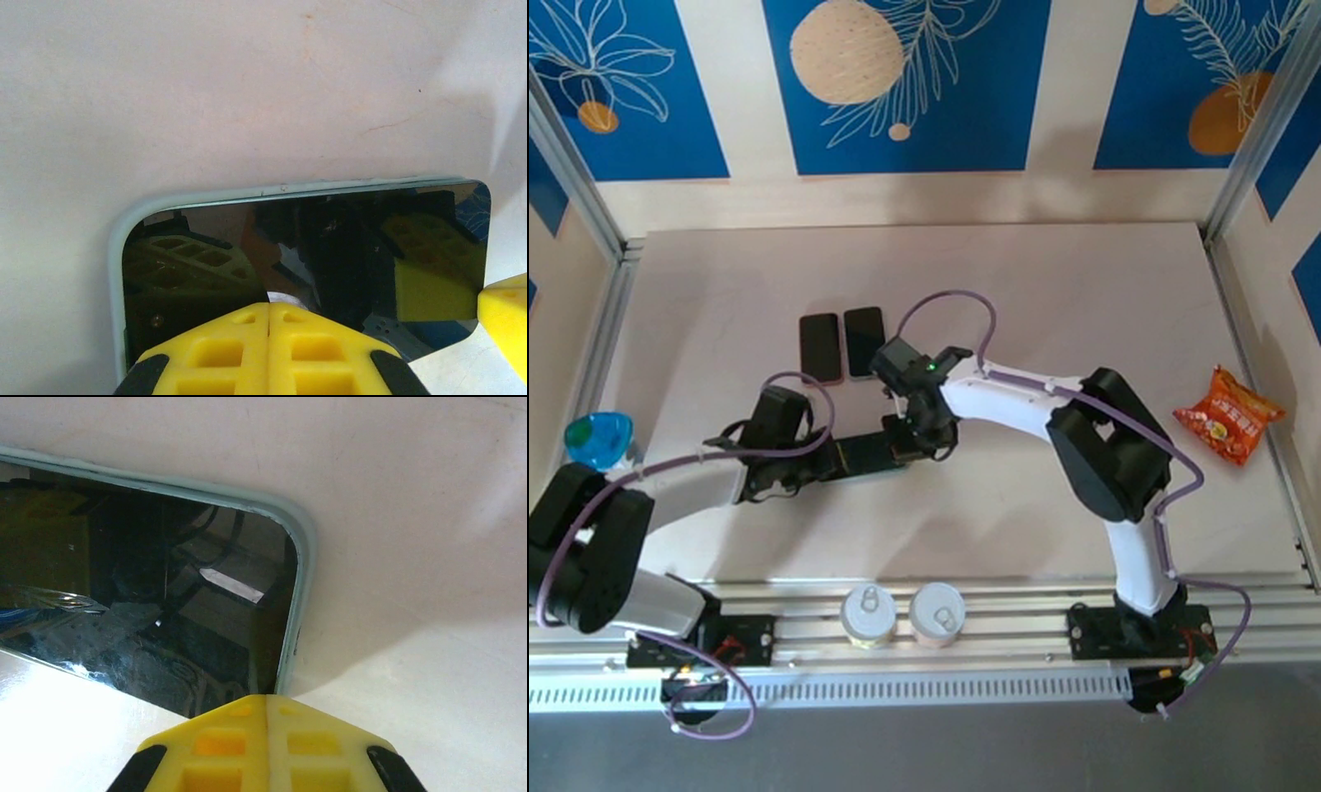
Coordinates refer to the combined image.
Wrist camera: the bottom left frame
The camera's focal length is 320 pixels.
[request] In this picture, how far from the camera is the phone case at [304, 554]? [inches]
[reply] 3.1
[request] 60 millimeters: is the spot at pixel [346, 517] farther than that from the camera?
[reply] Yes.
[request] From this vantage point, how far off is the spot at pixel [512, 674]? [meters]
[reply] 0.081
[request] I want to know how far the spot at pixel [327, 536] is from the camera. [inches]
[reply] 3.1
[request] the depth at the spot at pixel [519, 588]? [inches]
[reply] 2.9
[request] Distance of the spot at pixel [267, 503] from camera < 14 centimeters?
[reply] Yes.
